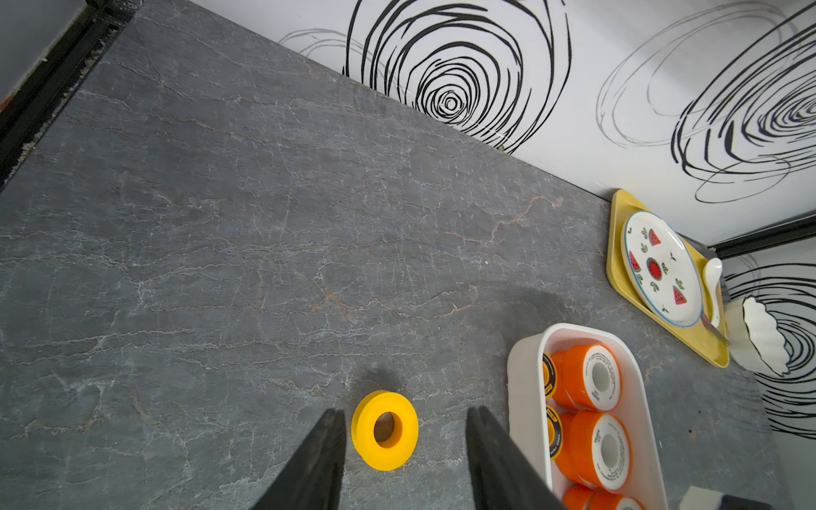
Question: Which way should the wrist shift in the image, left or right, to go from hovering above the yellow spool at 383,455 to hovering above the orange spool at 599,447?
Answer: right

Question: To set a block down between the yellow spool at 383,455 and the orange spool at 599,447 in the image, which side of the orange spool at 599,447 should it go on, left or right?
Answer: left

